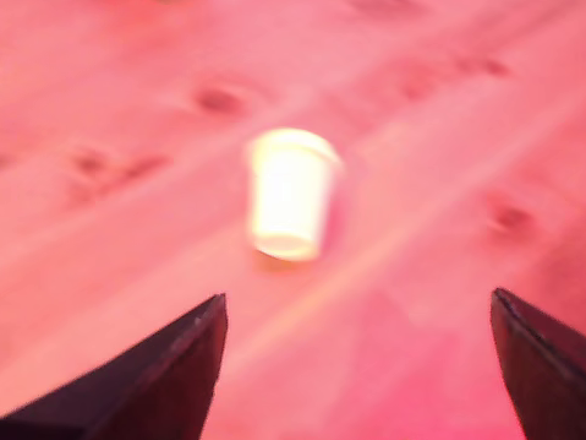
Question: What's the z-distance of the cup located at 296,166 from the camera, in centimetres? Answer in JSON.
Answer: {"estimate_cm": 20.9}

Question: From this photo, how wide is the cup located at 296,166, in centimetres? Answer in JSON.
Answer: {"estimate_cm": 3.1}

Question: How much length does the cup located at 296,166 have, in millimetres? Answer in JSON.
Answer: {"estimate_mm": 50}

